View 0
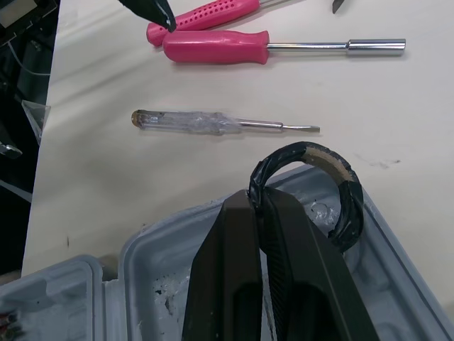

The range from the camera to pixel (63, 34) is 35.9 cm.
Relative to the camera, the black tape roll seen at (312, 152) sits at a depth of 9.6 cm.
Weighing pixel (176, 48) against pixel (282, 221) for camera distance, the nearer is pixel (282, 221).
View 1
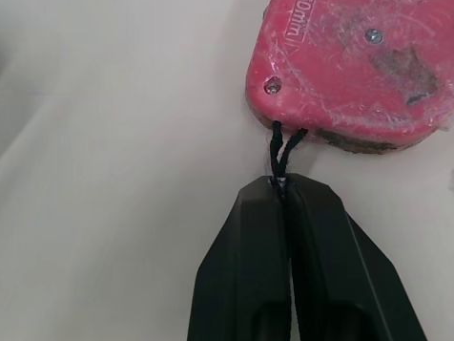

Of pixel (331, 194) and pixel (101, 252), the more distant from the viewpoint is pixel (101, 252).
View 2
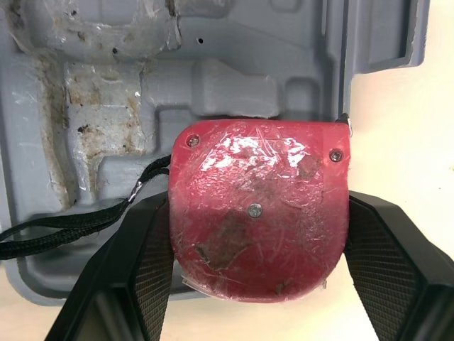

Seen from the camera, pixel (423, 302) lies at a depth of 5.8 cm.
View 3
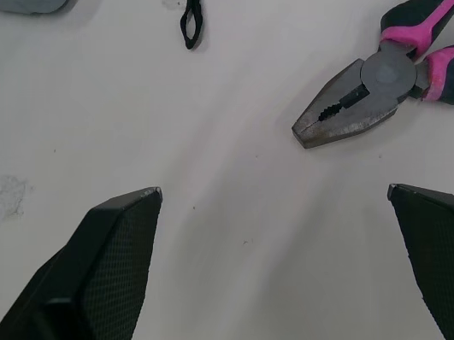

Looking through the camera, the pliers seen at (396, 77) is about 13.2 cm away.
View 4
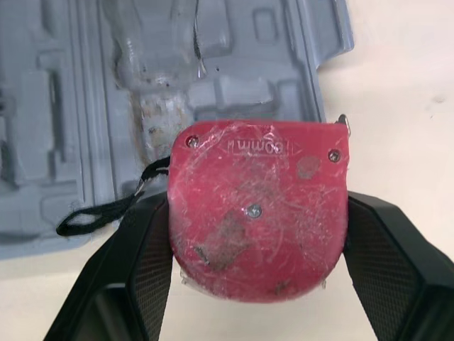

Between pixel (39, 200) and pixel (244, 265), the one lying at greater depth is pixel (39, 200).
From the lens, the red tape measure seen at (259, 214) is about 8.5 cm away.
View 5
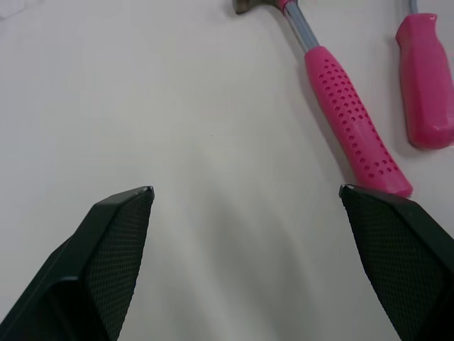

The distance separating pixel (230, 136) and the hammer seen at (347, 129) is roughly 6.7 cm.
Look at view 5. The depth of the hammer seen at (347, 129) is 15.5 cm.
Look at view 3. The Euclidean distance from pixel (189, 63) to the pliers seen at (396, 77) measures 10.2 cm.
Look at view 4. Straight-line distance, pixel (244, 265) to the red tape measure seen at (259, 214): 1.6 cm.
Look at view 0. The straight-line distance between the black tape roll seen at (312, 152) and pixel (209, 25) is 20.8 cm.
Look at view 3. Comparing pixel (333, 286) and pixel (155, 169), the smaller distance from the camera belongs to pixel (333, 286).
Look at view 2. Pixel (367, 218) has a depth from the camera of 7.9 cm.
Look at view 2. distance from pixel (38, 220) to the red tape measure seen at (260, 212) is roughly 7.2 cm
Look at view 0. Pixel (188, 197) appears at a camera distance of 18.9 cm.
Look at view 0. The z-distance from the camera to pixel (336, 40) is 21.2 cm.
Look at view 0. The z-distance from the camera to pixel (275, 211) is 7.5 cm.
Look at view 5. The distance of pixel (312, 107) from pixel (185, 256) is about 11.8 cm.
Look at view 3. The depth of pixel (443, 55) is 12.7 cm.
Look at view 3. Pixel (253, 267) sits 14.6 cm from the camera.
